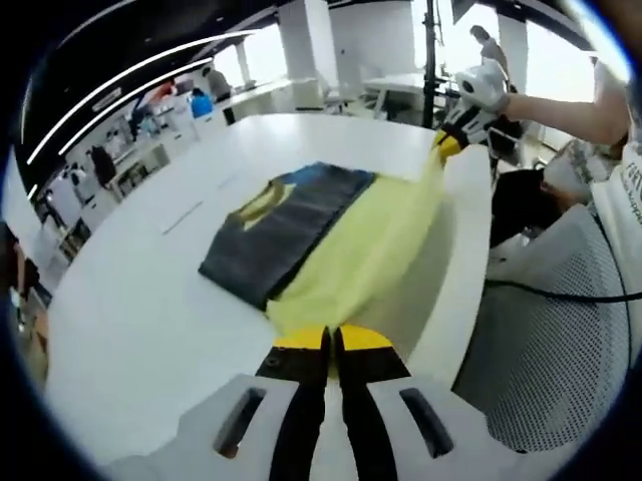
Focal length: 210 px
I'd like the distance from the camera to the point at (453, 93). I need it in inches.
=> 23.0 inches
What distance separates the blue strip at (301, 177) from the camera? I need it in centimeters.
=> 43.6 centimeters
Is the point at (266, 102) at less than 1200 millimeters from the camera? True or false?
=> false
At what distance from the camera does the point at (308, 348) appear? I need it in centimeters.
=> 8.7 centimeters
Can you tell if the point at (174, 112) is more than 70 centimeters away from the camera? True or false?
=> true
